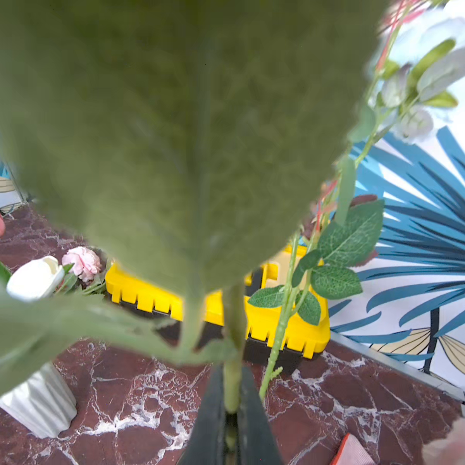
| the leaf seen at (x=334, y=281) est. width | 1.5in |
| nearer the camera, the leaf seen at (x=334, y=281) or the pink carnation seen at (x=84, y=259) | the leaf |
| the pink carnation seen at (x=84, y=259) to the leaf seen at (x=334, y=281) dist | 20.3in |
